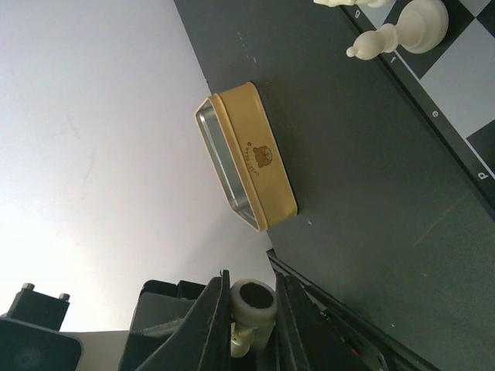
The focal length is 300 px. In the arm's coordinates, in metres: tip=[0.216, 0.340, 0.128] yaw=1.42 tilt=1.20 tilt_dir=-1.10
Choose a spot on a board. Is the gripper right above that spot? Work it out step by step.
Board: at (449, 80)
Where the gripper would land: (253, 291)
Offset right in the image: about -0.036 m, ignoring height (the point only appears right of the landing spot because of the viewpoint)
Offset up in the image: about 0.017 m
Image right, in the arm's axes = (cos(yaw), sin(yaw)) = (cos(1.42), sin(1.42)) = (0.150, 0.989)
Image up, in the arm's axes = (-sin(yaw), cos(yaw)) = (-0.989, 0.150)
Move = offset right * image right + offset up * image up = -0.036 * (0.150, 0.989) + 0.017 * (-0.989, 0.150) = (-0.022, -0.033) m
New position = tip + move = (0.216, 0.340) + (-0.022, -0.033) = (0.194, 0.307) m
Distance to move = sqrt((-0.022)^2 + (-0.033)^2) = 0.040 m
Lined up (within 0.02 m)? 0.040 >= 0.02, so no
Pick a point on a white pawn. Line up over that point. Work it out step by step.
White pawn: at (421, 26)
Where the gripper would land: (253, 291)
Offset right in the image: about -0.052 m, ignoring height (the point only appears right of the landing spot because of the viewpoint)
Offset up in the image: about 0.034 m
Image right, in the arm's axes = (cos(yaw), sin(yaw)) = (cos(1.42), sin(1.42)) = (0.150, 0.989)
Image up, in the arm's axes = (-sin(yaw), cos(yaw)) = (-0.989, 0.150)
Move = offset right * image right + offset up * image up = -0.052 * (0.150, 0.989) + 0.034 * (-0.989, 0.150) = (-0.041, -0.046) m
New position = tip + move = (0.216, 0.340) + (-0.041, -0.046) = (0.175, 0.294) m
Distance to move = sqrt((-0.041)^2 + (-0.046)^2) = 0.062 m
Lined up already (within 0.02 m)? 0.062 >= 0.02, so no
